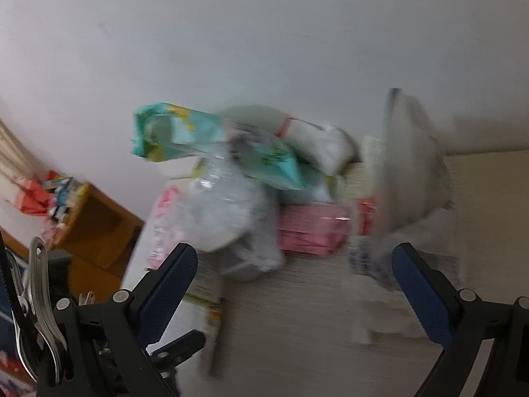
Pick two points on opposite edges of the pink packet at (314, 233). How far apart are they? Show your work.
Real span ~ 5.4 cm
Edge pixels: (314, 204), (314, 254)
Span in the image = 254 - 204 = 50 px
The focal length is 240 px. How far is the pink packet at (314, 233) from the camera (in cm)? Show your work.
Distance = focal length * real span / span in the image = 240 * 5.4 / 50 = 25.9 cm
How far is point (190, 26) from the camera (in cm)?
18.0
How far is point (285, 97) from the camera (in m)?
0.23
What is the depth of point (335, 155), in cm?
25.6
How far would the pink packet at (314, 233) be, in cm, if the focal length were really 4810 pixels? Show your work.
Distance = focal length * real span / span in the image = 4810 * 5.4 / 50 = 519.5 cm
